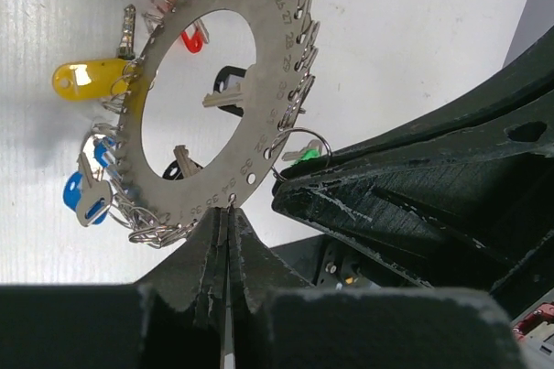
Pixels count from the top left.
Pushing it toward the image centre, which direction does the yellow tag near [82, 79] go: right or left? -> Right.
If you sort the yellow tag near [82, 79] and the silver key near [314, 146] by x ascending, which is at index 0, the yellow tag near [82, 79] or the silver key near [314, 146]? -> The yellow tag.
